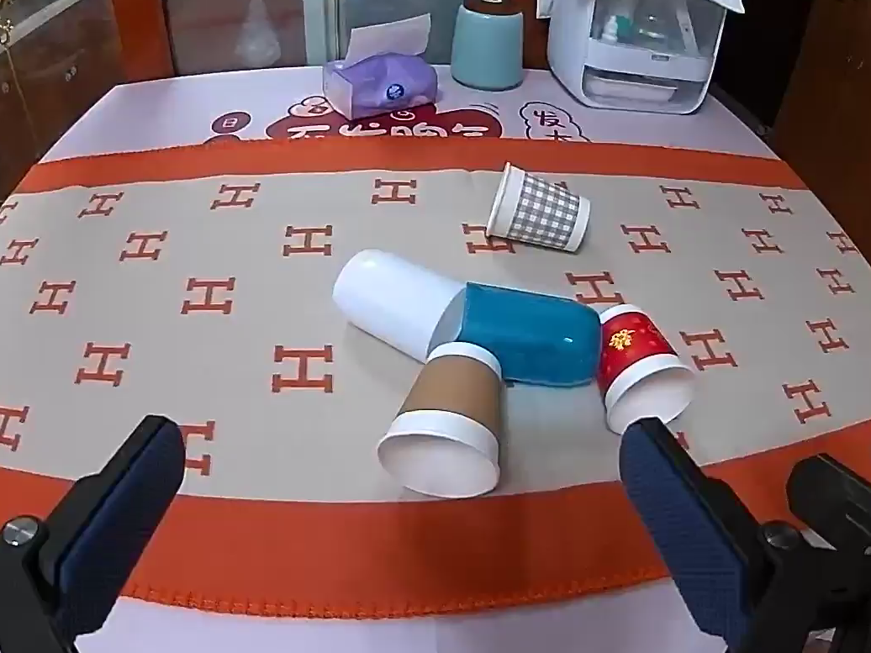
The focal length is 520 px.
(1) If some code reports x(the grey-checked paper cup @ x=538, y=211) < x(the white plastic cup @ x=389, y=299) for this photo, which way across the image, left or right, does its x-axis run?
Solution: Left.
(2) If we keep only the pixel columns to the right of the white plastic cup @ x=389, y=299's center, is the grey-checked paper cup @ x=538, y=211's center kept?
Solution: Yes.
